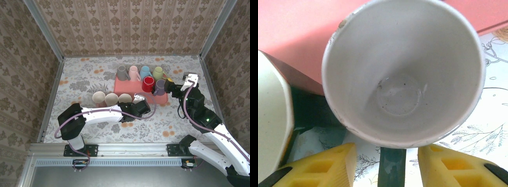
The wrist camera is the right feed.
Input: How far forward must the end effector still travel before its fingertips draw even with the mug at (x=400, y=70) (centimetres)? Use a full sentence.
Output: Along the tool axis, the mug at (x=400, y=70) sits beyond the tool tip by 6.7 centimetres.
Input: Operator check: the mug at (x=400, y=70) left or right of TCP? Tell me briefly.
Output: The mug at (x=400, y=70) lies to the gripper's right.
